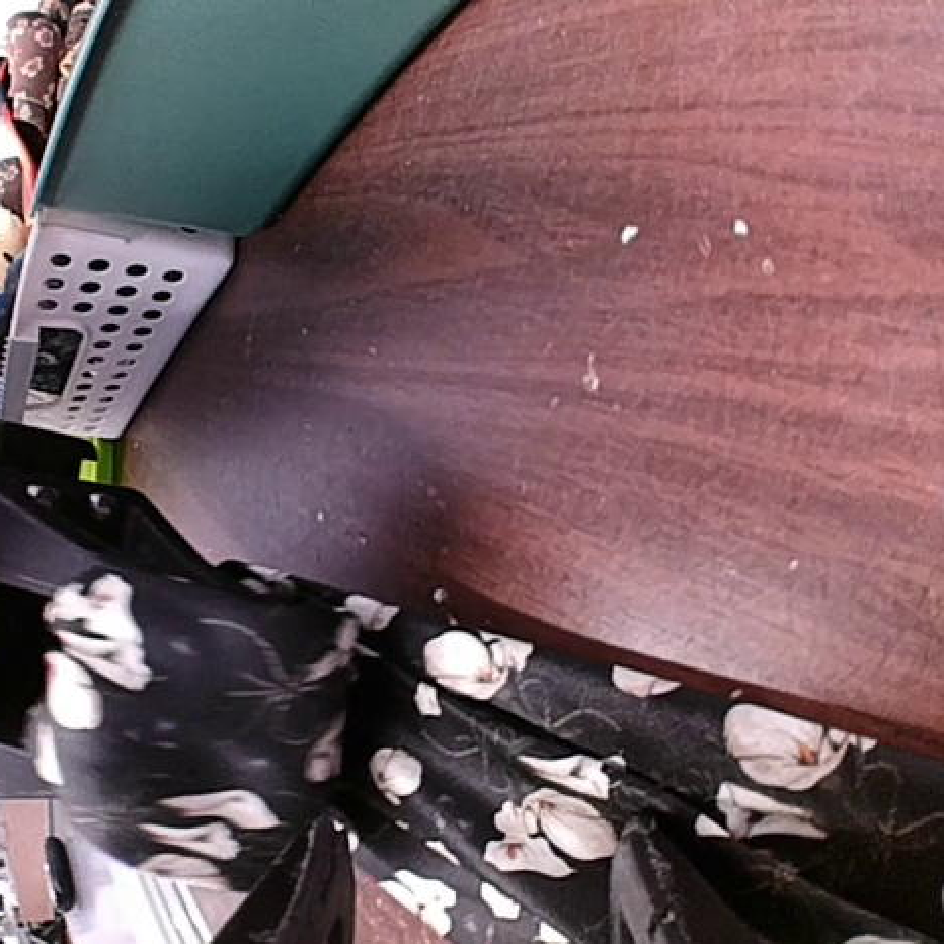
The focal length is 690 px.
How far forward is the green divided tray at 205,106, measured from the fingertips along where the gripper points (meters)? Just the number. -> 0.126
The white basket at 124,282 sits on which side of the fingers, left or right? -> left
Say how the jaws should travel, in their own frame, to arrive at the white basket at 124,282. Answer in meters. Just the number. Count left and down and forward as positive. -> (0.139, -0.063, 0.189)
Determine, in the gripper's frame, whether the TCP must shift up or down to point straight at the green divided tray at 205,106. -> up
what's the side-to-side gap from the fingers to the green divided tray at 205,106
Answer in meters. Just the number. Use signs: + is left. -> 0.075
